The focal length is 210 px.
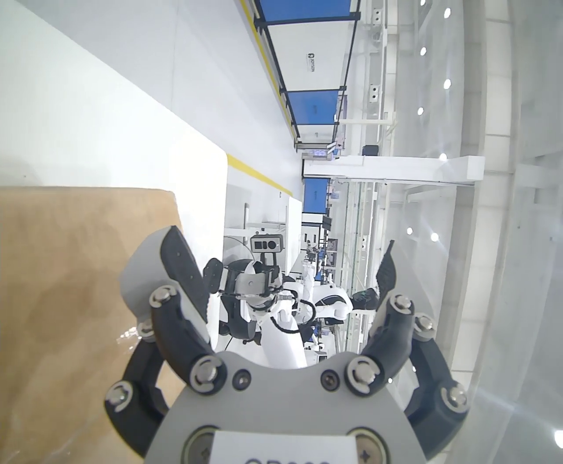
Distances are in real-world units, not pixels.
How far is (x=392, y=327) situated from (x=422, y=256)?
23.067 ft

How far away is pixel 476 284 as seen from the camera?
5.029 metres

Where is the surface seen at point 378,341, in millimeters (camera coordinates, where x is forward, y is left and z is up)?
(68, -30, -36)

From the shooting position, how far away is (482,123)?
4631mm

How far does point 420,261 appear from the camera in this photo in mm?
5946

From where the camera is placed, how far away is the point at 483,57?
4.224 m

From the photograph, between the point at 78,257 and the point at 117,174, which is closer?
the point at 78,257

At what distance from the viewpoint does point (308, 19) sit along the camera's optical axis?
2.188 m

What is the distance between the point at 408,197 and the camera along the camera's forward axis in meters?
6.230

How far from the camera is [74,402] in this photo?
0.304 feet

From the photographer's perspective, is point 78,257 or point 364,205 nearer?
point 78,257

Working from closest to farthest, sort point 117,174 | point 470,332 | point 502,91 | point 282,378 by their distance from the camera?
point 282,378
point 117,174
point 502,91
point 470,332

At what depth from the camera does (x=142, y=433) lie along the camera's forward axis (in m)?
0.056

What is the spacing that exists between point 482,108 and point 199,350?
7052 millimetres

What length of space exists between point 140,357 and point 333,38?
11.121 ft

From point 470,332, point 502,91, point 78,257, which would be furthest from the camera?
point 470,332

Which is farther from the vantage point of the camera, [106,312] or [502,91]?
[502,91]

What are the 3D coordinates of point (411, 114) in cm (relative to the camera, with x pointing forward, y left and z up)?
(575.4, -347.5, 333.1)

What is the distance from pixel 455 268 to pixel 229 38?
683.7 centimetres

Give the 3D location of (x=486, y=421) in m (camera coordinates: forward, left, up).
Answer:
(4.243, -4.676, -4.464)

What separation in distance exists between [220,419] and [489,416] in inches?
298.10

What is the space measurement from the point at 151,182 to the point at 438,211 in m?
7.086

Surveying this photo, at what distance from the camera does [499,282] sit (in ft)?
15.782
